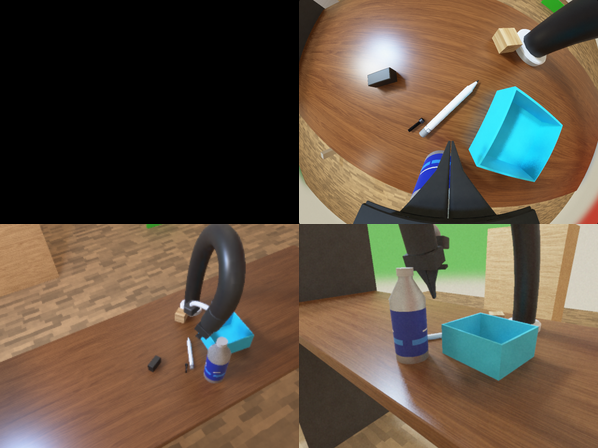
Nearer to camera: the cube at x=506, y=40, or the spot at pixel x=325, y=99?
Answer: The cube at x=506, y=40
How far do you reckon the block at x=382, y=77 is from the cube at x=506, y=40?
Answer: Approximately 224 millimetres
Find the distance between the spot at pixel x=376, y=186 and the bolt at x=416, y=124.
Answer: Approximately 1702 millimetres
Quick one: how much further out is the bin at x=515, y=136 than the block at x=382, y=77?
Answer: Approximately 38 millimetres
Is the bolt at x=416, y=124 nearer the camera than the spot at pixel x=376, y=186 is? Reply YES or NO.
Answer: YES
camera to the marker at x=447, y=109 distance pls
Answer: Approximately 190 millimetres
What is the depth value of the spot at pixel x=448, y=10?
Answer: Approximately 187 millimetres
